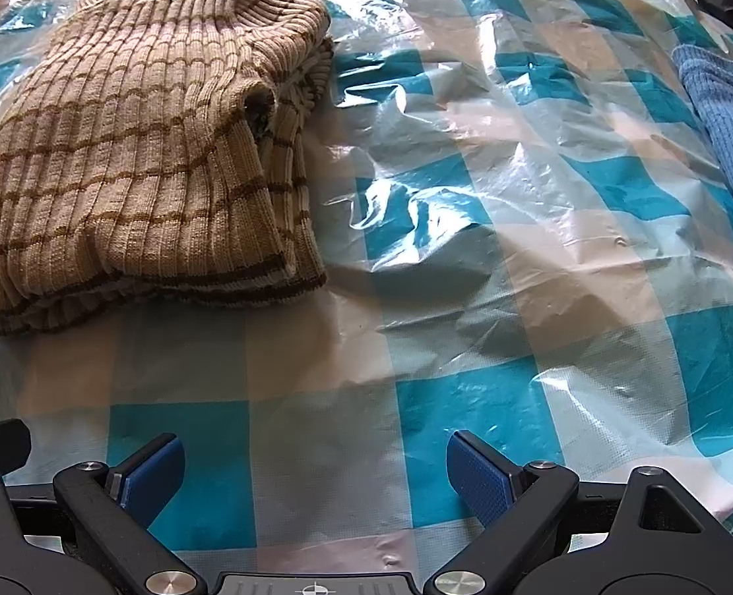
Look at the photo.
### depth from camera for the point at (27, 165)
18.4 centimetres

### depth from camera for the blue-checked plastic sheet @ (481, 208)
21.2 centimetres

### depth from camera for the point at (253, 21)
27.1 centimetres

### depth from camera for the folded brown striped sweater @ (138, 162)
18.5 centimetres

